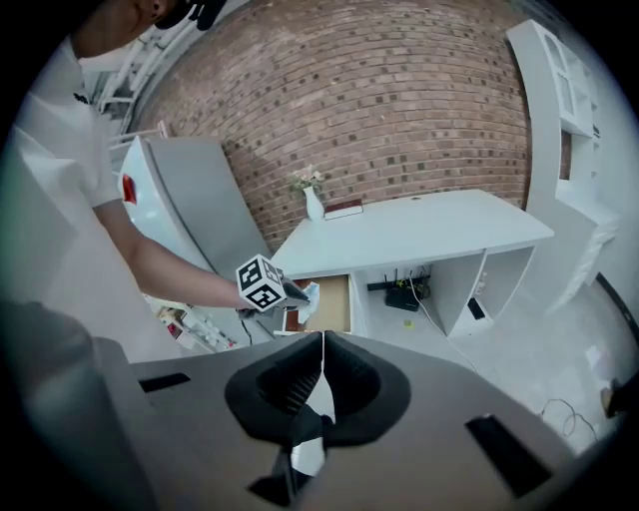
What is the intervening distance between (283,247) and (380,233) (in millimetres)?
488

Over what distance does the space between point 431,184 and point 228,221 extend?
1.36m

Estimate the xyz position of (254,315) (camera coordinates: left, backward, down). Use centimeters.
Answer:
(15.5, -33.7, 14.8)

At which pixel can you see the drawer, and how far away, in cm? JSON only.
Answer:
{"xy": [330, 300], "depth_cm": 70.6}

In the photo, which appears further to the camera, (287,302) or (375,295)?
(375,295)

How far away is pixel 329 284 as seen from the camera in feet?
2.46

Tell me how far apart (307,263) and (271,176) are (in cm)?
75.9

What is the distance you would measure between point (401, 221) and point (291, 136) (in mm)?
834

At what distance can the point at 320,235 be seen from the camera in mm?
768

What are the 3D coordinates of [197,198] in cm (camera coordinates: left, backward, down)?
(66.2, -67.0, -31.5)

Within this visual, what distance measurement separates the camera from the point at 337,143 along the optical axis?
2.580 feet

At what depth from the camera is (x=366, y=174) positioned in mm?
859

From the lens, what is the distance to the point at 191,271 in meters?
0.24

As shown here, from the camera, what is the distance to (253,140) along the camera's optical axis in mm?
842

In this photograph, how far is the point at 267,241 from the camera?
129.1 centimetres

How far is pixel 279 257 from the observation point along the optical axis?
69.9 cm

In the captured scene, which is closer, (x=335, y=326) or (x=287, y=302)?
(x=287, y=302)

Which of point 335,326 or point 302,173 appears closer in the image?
point 335,326
